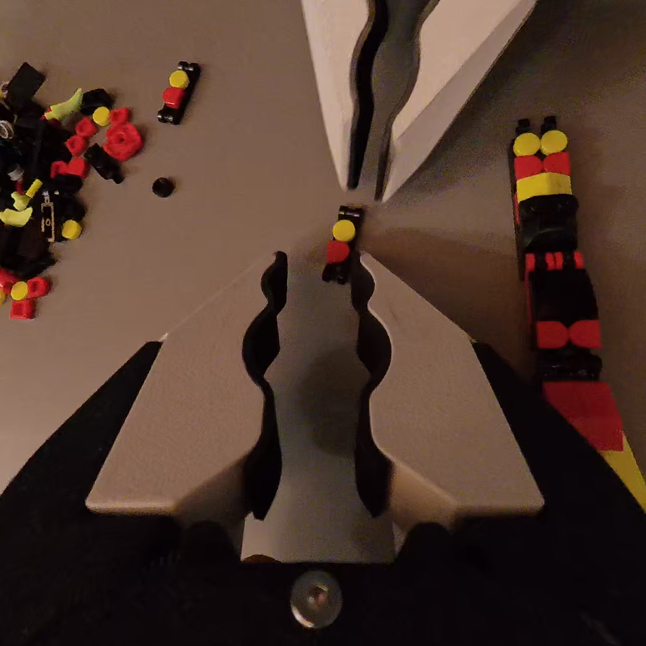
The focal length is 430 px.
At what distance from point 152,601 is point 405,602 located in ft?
0.10

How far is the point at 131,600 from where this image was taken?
0.168ft

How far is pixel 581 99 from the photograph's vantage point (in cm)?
14.8

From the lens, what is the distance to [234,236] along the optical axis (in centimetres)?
16.5

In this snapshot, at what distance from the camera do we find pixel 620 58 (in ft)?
0.48

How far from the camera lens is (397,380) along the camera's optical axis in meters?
0.09

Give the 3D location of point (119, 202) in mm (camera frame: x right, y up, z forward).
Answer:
(-85, 51, 178)

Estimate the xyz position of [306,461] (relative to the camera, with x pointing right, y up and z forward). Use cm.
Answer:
(-0.5, -4.5, 14.5)

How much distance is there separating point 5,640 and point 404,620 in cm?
4.6

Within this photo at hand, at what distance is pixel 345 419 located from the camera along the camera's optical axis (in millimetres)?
145

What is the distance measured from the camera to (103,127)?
0.614ft

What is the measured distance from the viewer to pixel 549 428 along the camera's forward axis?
0.253 ft

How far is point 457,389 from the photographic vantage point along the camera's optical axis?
85 millimetres

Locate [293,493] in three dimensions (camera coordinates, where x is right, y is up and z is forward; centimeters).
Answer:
(-1.0, -5.6, 14.4)
